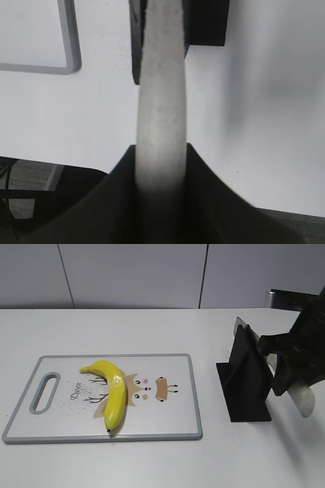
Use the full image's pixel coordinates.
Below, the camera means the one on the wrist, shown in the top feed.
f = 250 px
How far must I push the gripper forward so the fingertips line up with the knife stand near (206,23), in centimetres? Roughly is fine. 12 cm
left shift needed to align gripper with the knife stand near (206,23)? nope
